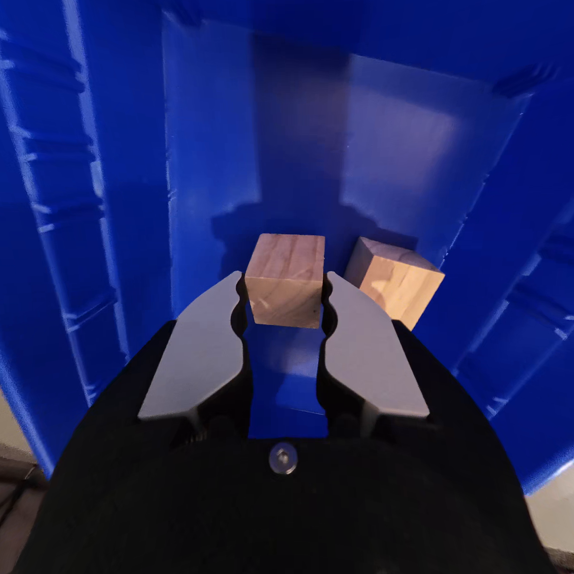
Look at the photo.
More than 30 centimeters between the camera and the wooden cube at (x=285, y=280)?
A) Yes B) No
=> B
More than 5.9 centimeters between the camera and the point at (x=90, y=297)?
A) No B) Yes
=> B
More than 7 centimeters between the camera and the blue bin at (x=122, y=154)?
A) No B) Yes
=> B
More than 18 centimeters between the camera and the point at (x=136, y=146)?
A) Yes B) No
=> B
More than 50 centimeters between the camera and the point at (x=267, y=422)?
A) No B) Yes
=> A
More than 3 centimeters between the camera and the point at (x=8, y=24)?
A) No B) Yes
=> B
